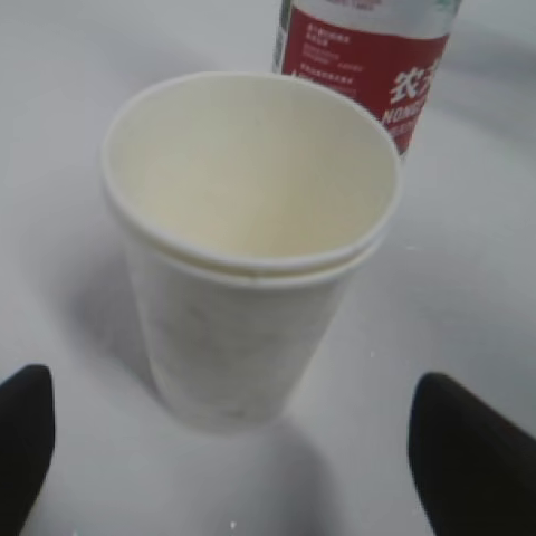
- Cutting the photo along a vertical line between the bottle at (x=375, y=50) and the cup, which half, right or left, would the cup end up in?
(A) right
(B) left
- (B)
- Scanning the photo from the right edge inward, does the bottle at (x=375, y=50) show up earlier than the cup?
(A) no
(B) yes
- (B)
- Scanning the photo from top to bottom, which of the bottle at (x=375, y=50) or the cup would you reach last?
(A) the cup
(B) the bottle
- (A)
